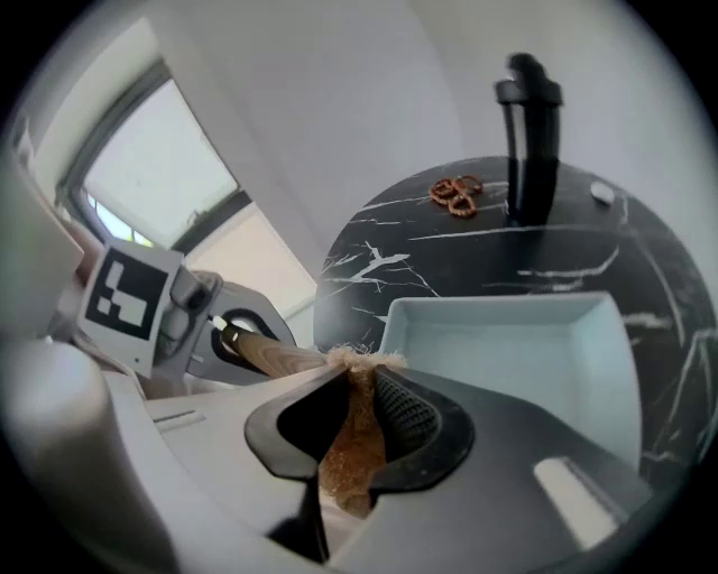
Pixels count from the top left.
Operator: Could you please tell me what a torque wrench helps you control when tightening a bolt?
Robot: How tightly it is turned
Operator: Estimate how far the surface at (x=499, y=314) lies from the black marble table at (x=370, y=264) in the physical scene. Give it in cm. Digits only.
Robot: 17.6
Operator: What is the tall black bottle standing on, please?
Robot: The round black table
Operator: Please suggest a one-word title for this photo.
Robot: Gripping
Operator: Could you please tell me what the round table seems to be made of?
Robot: It seems to be made of black marble with white veins, or something patterned to look like it.
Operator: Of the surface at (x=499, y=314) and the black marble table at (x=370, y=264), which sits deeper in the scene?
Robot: black marble table at (x=370, y=264)
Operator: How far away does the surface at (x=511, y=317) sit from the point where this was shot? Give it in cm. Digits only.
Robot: 10.9
